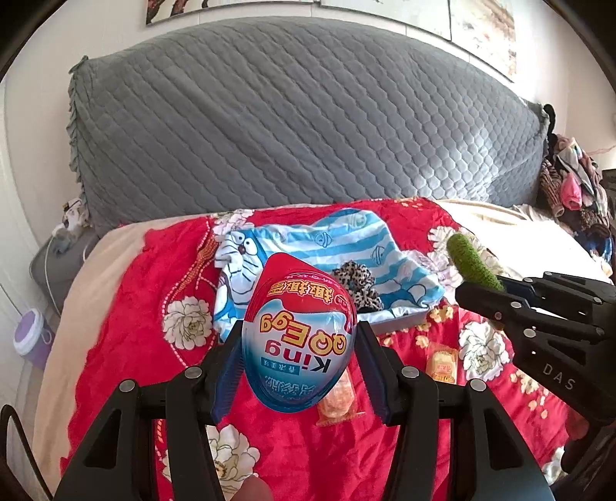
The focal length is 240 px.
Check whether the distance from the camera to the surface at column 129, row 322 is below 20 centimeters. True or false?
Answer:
false
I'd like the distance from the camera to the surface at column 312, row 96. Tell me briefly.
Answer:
Approximately 51.7 centimeters.
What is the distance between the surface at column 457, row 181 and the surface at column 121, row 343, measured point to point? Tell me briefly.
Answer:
Somewhere around 105.7 centimeters.
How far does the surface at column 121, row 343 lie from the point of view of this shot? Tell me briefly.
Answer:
Looks like 27.5 centimeters.
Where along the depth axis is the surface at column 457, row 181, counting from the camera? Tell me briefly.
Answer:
71.5 centimeters or so.
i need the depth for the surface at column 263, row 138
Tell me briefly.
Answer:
55.7 centimeters.
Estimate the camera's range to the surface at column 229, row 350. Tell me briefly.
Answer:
The depth is 9.1 centimeters.
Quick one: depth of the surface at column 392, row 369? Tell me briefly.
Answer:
8.0 centimeters or so.
